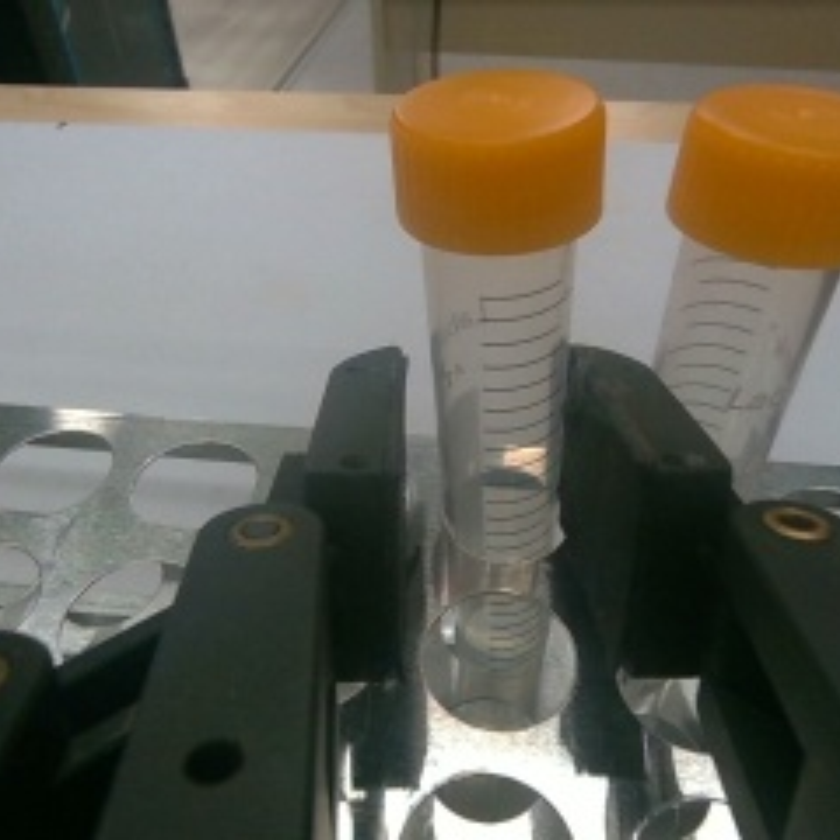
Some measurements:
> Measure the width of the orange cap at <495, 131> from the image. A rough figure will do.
19 mm
